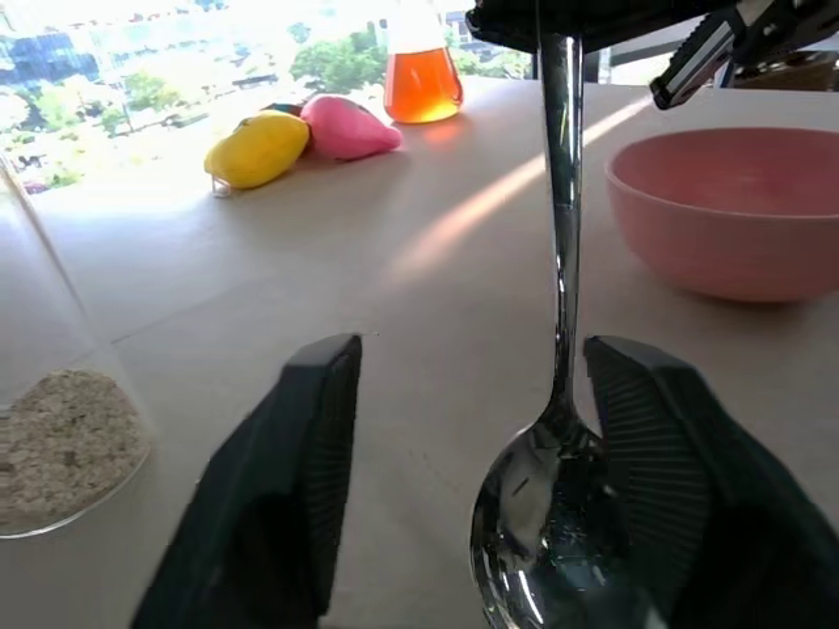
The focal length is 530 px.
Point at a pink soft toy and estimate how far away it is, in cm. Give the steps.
Position in the image: (348, 131)
Edge pixels: (311, 127), (392, 127)
Apparent size = 392 - 311 = 81 px
Real size: about 8.0 cm
Distance from the camera = focal length * real size / apparent size = 530 * 8.0 / 81 = 52.3 cm
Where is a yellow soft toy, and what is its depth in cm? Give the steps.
Position in the image: (264, 147)
Edge pixels: (223, 182), (297, 117)
Apparent size = sqrt((297 - 223)^2 + (182 - 117)^2) = 98 px
Real size: about 8.9 cm
Distance from the camera = focal length * real size / apparent size = 530 * 8.9 / 98 = 48.1 cm
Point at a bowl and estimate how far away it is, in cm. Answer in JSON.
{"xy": [698, 223], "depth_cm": 20.5}
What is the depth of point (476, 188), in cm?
40.0
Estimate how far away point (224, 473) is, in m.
0.065
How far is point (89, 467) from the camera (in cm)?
17.7
